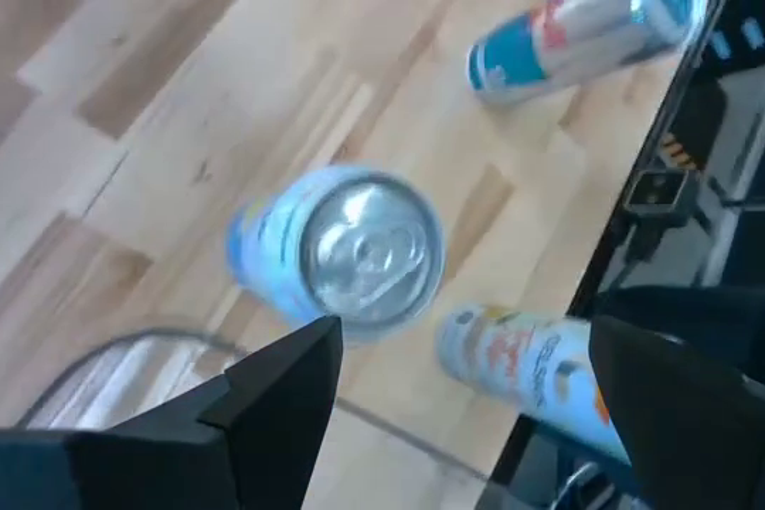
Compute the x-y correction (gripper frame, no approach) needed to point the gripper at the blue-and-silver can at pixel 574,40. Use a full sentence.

To line the gripper up with the blue-and-silver can at pixel 574,40 in its own frame, it should move 6.6 centimetres to the right and 8.2 centimetres up.

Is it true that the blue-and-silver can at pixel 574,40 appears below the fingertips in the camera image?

No.

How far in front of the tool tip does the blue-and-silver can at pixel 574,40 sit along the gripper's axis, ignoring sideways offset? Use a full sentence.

In the pointing direction, the distance still to close between the jaws and the blue-and-silver can at pixel 574,40 is 17.4 centimetres.

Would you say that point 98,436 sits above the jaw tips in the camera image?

No.

